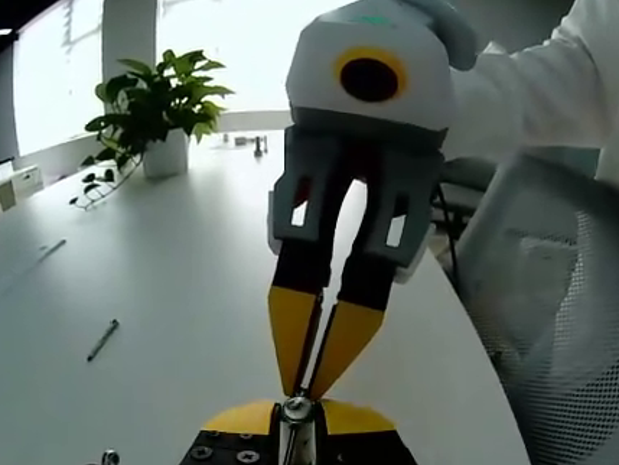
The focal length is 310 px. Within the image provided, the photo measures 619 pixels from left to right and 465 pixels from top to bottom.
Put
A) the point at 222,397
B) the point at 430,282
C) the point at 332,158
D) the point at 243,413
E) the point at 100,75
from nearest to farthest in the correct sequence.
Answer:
the point at 243,413 → the point at 332,158 → the point at 222,397 → the point at 430,282 → the point at 100,75

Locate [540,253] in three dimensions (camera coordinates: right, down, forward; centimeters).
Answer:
(22.4, 1.2, 23.4)

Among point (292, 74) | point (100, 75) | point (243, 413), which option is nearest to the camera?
point (243, 413)

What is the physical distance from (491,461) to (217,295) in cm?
26.8

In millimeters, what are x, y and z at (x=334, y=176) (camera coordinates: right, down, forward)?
(12, -27, 144)

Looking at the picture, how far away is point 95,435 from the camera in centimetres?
12.7

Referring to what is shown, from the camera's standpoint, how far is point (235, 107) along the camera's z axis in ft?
7.46

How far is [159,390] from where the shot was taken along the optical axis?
0.561 feet

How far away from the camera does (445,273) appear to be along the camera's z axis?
331mm

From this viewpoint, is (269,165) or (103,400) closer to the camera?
(103,400)

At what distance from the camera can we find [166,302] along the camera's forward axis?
0.866 feet

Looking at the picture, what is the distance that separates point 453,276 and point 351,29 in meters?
0.30

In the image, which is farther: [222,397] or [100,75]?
[100,75]

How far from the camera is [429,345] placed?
22.1cm

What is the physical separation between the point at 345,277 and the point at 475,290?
230mm

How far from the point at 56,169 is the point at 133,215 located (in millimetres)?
3342

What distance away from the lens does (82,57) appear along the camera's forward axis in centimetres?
207.2

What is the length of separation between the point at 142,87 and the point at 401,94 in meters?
0.81

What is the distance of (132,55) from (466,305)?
9.684 ft

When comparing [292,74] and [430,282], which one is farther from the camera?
[430,282]

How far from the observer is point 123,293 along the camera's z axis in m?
0.27

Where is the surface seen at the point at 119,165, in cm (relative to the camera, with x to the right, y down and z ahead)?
(-44.5, -17.3, 61.3)

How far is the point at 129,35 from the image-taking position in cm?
194.8
